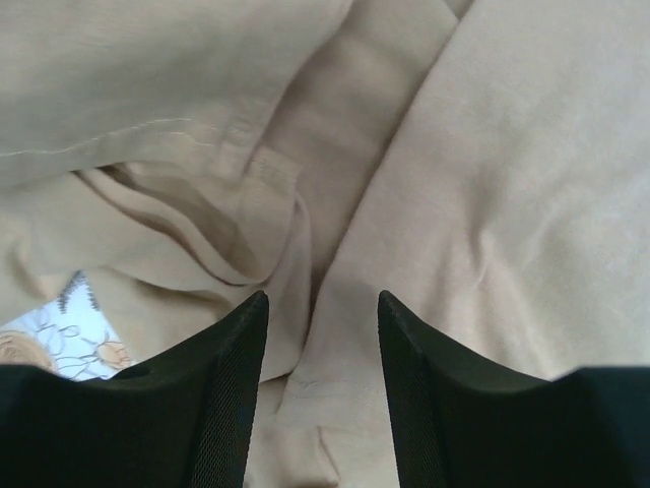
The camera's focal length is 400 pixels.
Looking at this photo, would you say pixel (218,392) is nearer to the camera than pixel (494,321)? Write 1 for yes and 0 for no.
1
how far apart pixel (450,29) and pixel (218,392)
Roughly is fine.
14 cm.
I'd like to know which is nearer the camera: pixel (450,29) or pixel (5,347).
Pixel (450,29).
